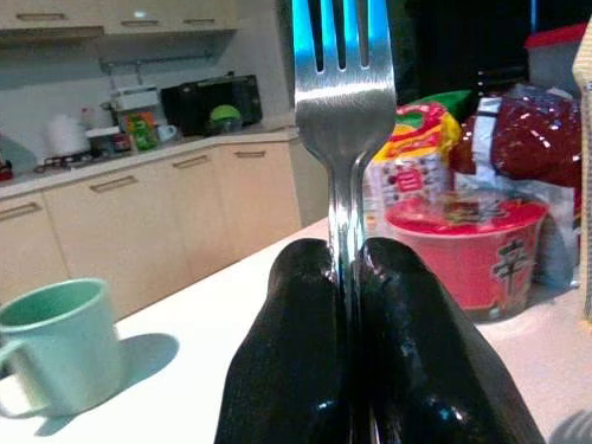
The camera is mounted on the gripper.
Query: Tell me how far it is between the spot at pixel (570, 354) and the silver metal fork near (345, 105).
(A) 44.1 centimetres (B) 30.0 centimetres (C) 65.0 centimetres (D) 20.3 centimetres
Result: (B) 30.0 centimetres
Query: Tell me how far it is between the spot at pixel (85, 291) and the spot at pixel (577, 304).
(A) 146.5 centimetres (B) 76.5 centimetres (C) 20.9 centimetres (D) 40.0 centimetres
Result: (D) 40.0 centimetres
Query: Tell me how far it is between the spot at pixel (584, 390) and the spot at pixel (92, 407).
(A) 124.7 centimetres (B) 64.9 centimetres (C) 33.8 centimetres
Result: (C) 33.8 centimetres
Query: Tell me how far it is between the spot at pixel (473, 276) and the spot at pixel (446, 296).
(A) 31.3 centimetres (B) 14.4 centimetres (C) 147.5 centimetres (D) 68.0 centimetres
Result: (A) 31.3 centimetres
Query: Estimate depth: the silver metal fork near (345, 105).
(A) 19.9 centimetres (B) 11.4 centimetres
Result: (B) 11.4 centimetres
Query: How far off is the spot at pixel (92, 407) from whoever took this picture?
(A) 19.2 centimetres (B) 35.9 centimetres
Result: (B) 35.9 centimetres
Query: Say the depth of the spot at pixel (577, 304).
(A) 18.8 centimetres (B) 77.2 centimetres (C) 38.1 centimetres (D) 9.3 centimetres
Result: (C) 38.1 centimetres
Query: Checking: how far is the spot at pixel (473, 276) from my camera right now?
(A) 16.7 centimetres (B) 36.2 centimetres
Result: (B) 36.2 centimetres
